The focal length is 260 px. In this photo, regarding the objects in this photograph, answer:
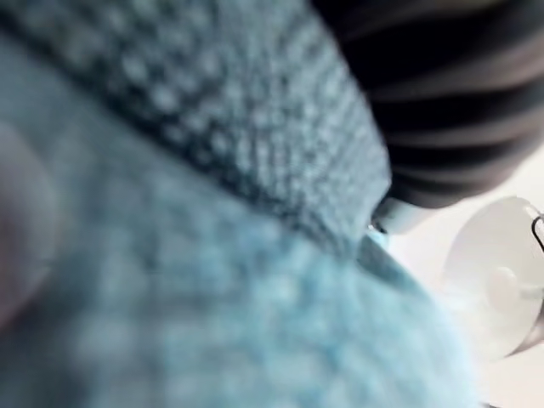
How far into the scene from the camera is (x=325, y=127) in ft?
0.239

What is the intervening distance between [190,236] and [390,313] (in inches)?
2.32

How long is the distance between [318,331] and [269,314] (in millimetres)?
15

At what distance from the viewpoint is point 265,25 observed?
59 mm

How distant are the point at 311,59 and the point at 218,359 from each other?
0.073 meters

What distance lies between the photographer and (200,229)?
6.2 cm

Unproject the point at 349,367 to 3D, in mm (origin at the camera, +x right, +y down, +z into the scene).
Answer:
(20, 44, 73)

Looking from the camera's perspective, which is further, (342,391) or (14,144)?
(342,391)

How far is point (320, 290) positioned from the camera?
0.230ft

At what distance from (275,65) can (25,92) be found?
0.053 metres

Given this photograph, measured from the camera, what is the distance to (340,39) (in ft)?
0.220

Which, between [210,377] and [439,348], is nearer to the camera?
[210,377]

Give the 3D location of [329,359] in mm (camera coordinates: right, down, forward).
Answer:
(13, 39, 68)

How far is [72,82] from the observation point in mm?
54

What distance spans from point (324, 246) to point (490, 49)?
0.288 feet

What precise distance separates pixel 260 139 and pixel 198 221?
0.027 metres

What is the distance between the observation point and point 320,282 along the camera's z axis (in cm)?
7.1

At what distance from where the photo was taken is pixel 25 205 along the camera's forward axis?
1.91 inches

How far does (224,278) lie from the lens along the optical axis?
6.1 cm

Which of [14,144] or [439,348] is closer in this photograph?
[14,144]

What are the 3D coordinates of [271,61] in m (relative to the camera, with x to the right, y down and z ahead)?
(-0.002, -0.037, 0.063)
